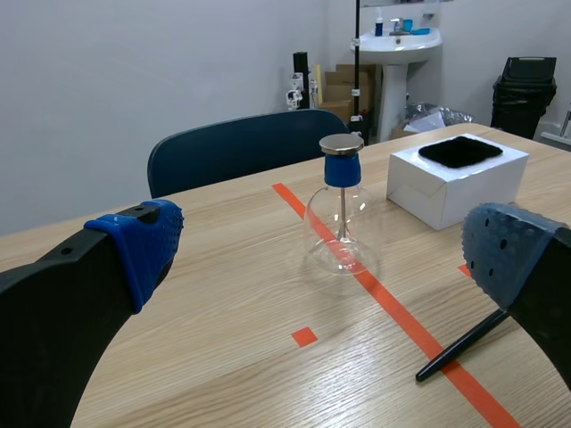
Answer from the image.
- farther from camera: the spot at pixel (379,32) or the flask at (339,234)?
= spot at pixel (379,32)
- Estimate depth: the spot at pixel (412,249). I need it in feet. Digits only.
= 1.5
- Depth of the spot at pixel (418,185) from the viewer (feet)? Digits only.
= 1.6
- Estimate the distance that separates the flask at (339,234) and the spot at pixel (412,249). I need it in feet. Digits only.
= 0.4
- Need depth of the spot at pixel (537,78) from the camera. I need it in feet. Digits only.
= 6.6
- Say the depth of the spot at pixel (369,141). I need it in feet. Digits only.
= 8.7
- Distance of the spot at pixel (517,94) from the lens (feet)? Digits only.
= 6.8
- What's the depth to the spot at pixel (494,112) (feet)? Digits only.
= 7.2
